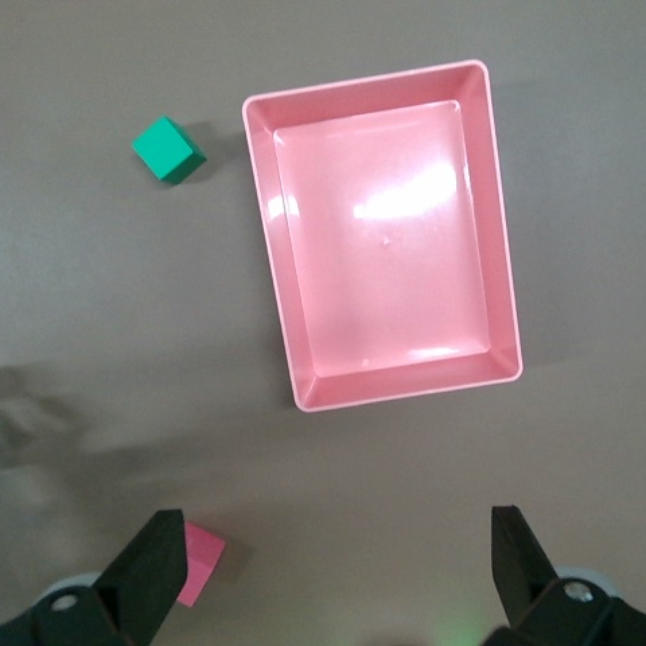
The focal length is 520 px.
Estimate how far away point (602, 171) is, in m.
0.60
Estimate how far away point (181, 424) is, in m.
0.65
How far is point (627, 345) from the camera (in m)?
0.64
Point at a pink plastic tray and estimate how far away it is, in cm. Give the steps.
Pixel: (498, 242)
Edge pixels: (362, 79), (412, 395)
Span in the image = sqrt((412 - 362)^2 + (395 - 79)^2) = 320 px
True span: about 32.3 cm
Distance = focal length * true span / span in the image = 520 * 32.3 / 320 = 52.5 cm
